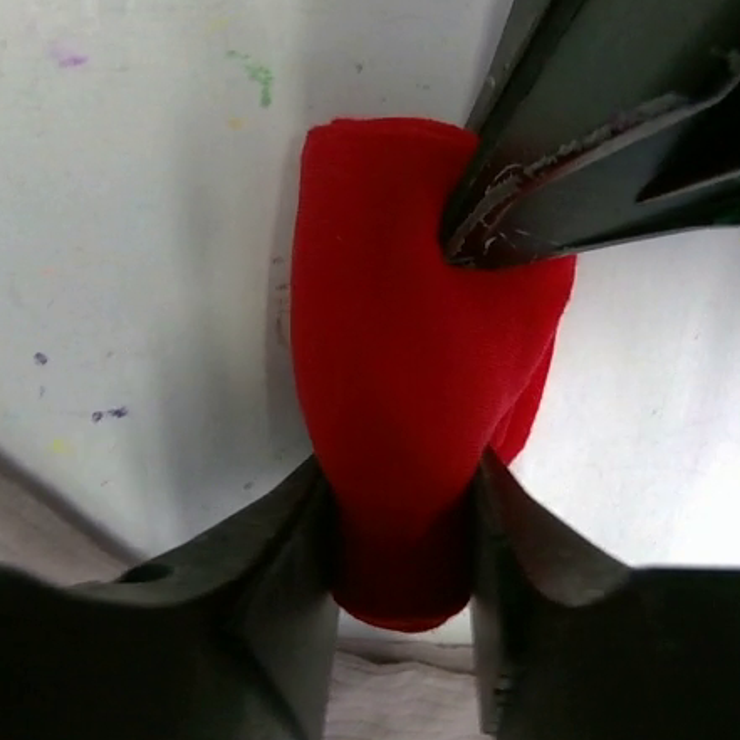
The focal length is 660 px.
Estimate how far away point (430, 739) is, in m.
0.190
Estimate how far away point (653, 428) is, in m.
0.190
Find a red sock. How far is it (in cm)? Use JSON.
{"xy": [385, 423], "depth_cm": 11.0}
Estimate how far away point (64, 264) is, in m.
0.114
